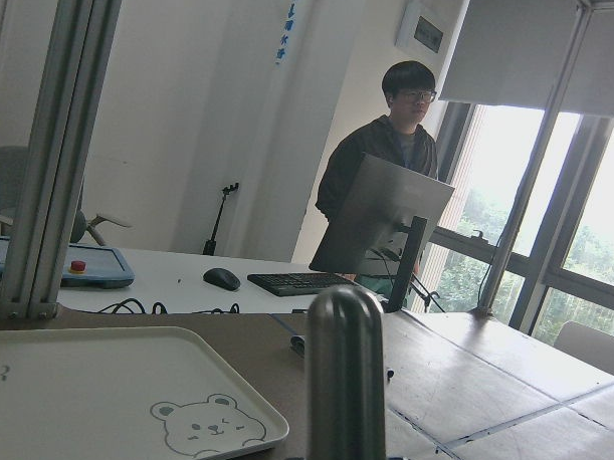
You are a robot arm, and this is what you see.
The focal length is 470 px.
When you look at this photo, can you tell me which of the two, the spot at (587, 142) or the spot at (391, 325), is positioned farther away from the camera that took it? The spot at (587, 142).
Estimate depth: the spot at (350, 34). 2434 mm.
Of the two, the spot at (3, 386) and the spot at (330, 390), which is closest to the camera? The spot at (330, 390).
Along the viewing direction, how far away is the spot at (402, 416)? 629 mm.
